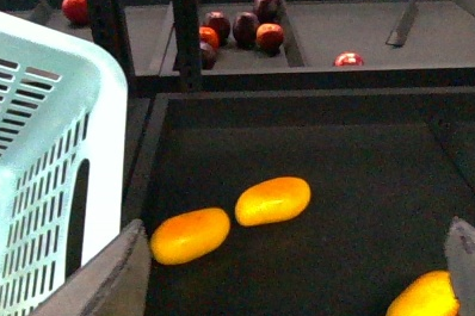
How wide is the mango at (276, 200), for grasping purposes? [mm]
63 millimeters
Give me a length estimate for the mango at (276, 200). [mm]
116 millimeters
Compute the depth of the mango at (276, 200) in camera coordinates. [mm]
681 millimeters
